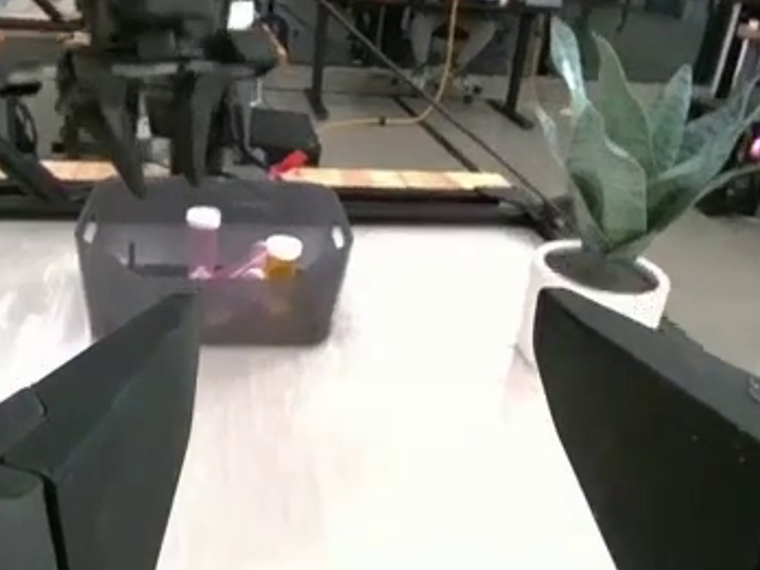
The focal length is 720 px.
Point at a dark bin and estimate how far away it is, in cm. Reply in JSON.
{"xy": [132, 230], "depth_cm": 59.3}
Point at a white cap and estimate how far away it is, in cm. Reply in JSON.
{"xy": [204, 215], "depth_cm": 57.0}
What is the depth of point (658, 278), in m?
0.488
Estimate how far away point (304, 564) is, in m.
0.341
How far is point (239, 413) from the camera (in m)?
0.442
